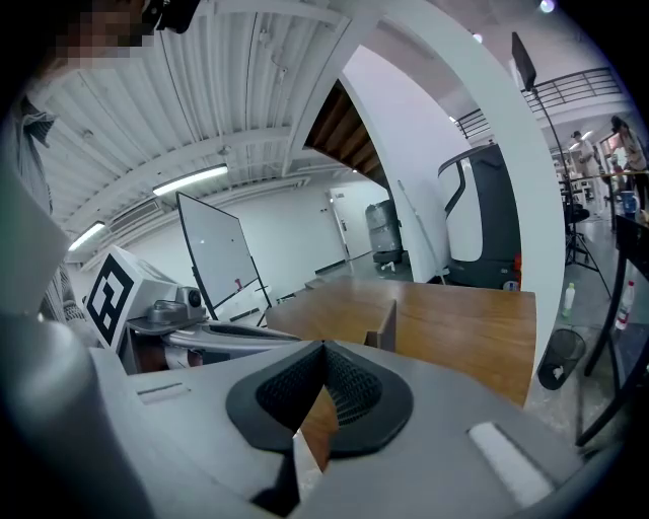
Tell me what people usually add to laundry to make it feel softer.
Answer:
Fabric softener
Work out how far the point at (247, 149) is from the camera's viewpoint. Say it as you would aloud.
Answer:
two hundred three centimetres
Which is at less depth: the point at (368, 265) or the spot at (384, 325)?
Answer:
the spot at (384, 325)
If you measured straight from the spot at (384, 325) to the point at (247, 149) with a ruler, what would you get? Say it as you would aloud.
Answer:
two hundred ninety-five centimetres
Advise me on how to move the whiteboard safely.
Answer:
Hold its frame and keep it upright
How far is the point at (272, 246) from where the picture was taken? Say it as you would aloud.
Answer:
three hundred thirty-five centimetres
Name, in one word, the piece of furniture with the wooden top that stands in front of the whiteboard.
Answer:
Table
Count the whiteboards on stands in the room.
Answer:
Just one
